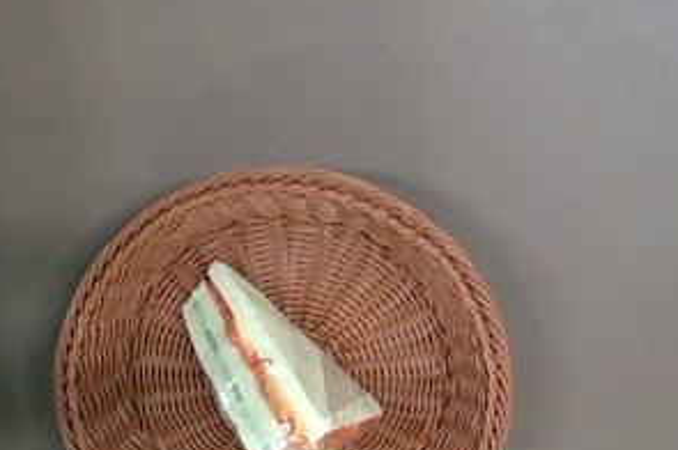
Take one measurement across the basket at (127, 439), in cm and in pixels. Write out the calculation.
True size ≈ 29.0 cm
Edges: (56, 384), (511, 384)
Apparent size = 511 - 56 = 455 px
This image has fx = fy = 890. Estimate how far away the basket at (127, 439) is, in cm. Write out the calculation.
Depth = focal length * true size / apparent size = 890 * 29.0 / 455 = 56.7 cm
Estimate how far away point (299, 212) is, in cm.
58.2
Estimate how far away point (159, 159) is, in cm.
60.0
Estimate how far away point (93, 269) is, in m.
0.556
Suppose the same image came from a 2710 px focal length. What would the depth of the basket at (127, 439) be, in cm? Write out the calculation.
Depth = focal length * true size / apparent size = 2710 * 29.0 / 455 = 172.7 cm
